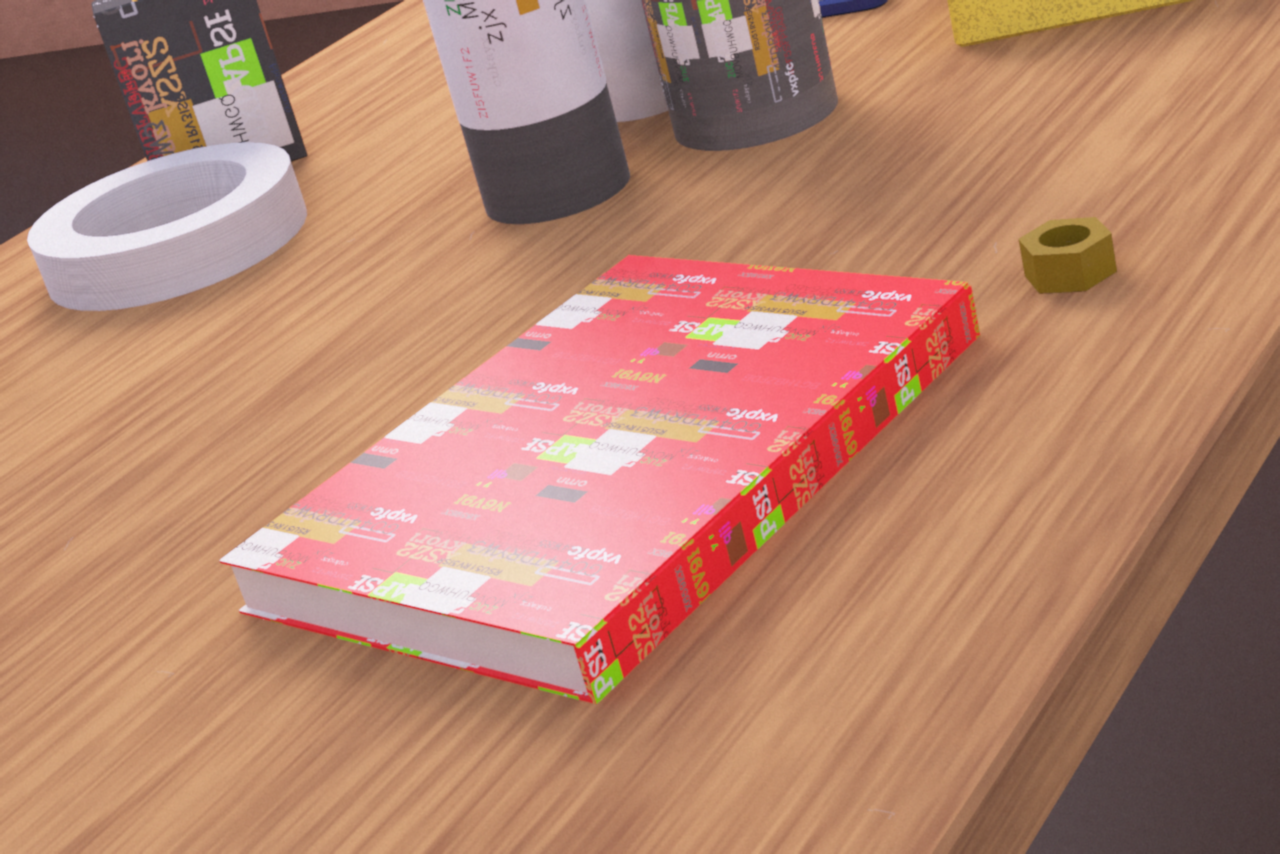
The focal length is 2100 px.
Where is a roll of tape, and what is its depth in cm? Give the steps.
Position in the image: (175, 245)
Edges: (40, 269), (297, 184)
Apparent size = sqrt((297 - 40)^2 + (269 - 184)^2) = 271 px
Real size: about 11.0 cm
Depth = focal length * real size / apparent size = 2100 * 11.0 / 271 = 85.2 cm
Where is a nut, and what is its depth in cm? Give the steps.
Position in the image: (1067, 255)
Edges: (1022, 262), (1113, 249)
Apparent size = sqrt((1113 - 1022)^2 + (262 - 249)^2) = 92 px
Real size: about 2.8 cm
Depth = focal length * real size / apparent size = 2100 * 2.8 / 92 = 63.9 cm
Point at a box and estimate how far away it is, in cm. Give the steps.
Position in the image: (197, 74)
Edges: (126, 103), (274, 54)
Apparent size = sqrt((274 - 126)^2 + (103 - 54)^2) = 156 px
Real size: about 6.9 cm
Depth = focal length * real size / apparent size = 2100 * 6.9 / 156 = 92.9 cm
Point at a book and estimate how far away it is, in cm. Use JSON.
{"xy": [604, 468], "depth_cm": 58.7}
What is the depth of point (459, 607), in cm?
53.9
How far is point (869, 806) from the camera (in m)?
0.459
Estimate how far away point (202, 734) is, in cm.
55.0
